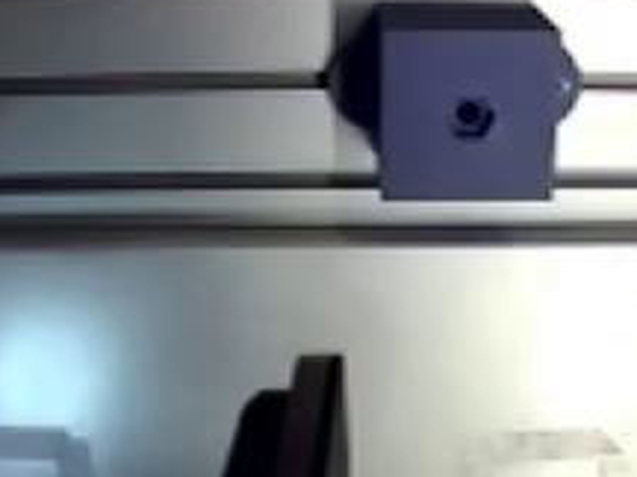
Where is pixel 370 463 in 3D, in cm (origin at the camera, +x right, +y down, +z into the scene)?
(2.8, 12.4, 61.6)

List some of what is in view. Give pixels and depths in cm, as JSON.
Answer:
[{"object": "blue-grey block", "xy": [467, 101], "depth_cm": 47.6}]

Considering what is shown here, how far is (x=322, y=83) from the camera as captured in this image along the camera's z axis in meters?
0.539

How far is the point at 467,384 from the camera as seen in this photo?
1.916 ft

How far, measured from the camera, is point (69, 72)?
1.753 feet

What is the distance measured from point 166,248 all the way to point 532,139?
0.628 ft

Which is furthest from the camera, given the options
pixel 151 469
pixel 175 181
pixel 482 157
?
pixel 151 469

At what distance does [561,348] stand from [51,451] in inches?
11.00

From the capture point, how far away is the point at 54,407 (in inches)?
23.22

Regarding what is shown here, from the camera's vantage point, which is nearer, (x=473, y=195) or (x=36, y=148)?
(x=473, y=195)

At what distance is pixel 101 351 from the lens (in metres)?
0.578

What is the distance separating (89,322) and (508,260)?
0.702 ft

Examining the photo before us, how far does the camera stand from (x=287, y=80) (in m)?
0.539

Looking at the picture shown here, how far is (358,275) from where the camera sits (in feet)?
1.843

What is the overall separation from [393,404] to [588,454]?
112 millimetres

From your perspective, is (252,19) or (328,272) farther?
(328,272)

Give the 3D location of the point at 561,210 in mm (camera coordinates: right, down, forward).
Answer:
(121, -14, 557)

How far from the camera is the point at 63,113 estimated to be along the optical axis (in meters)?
0.542
